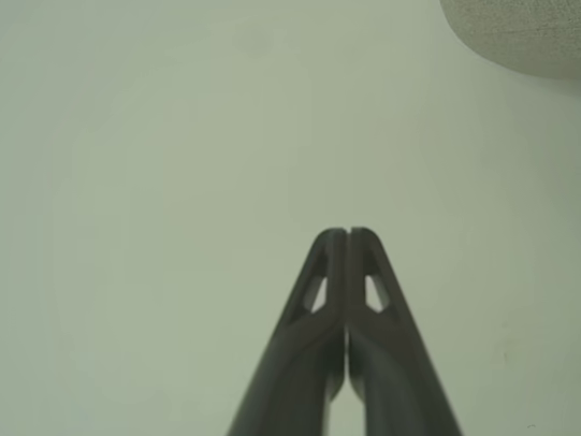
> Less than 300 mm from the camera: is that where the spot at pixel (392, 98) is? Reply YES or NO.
NO
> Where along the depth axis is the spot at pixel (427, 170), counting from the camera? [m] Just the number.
0.595
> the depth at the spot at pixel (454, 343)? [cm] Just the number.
65.9
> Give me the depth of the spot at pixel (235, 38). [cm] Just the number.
55.3
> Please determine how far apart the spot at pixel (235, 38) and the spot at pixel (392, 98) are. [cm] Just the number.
17.6
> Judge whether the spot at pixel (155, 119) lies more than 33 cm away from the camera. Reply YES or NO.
YES
